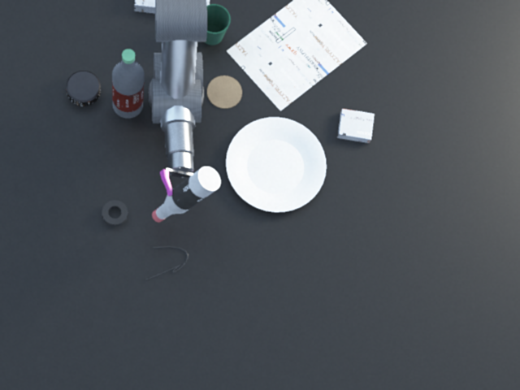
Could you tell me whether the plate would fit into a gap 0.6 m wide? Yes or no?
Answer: yes
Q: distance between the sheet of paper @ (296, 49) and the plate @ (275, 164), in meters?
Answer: 0.32 m
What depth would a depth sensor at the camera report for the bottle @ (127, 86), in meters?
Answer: 3.38 m
